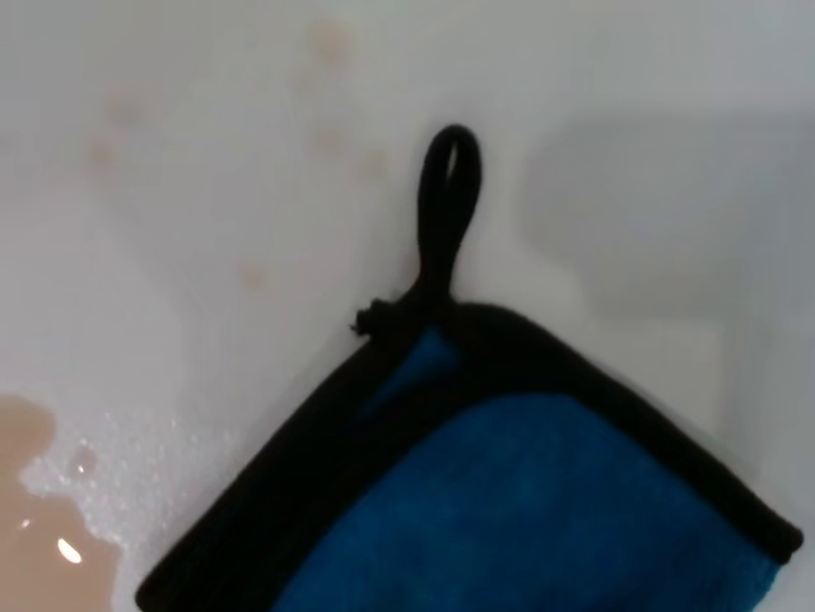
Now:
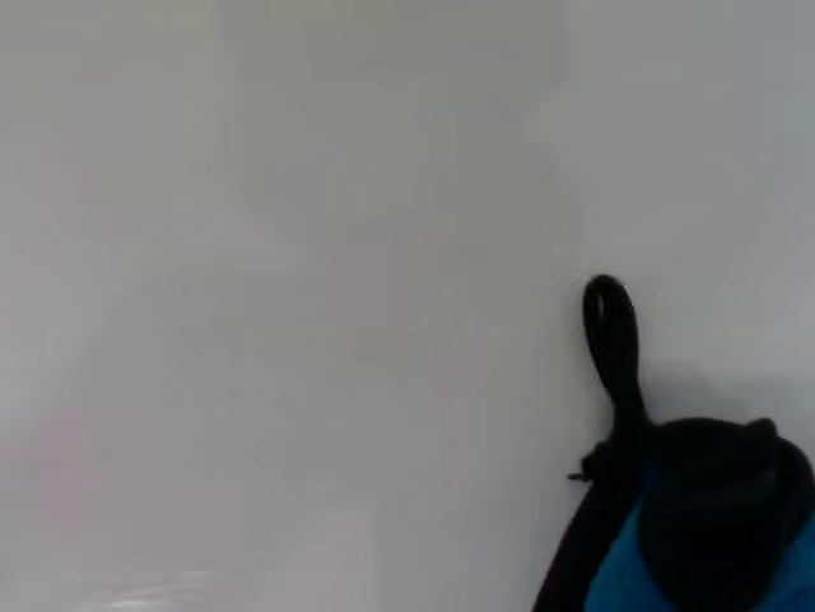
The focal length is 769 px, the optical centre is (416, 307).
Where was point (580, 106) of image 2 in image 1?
out of view
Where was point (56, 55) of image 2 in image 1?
out of view
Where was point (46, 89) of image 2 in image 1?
out of view
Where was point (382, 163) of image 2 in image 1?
out of view
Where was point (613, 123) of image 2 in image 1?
out of view
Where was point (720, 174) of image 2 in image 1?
out of view
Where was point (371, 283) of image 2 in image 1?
out of view
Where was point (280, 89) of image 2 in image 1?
out of view
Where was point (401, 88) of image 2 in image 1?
out of view
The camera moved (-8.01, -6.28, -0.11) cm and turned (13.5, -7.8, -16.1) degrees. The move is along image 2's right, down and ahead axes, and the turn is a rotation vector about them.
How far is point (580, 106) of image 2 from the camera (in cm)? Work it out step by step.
Same point in image 1: out of view, so can't triangulate
Depth ≈ 22.8 cm
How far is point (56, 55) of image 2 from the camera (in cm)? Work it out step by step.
Same point in image 1: out of view, so can't triangulate
Depth ≈ 24.0 cm
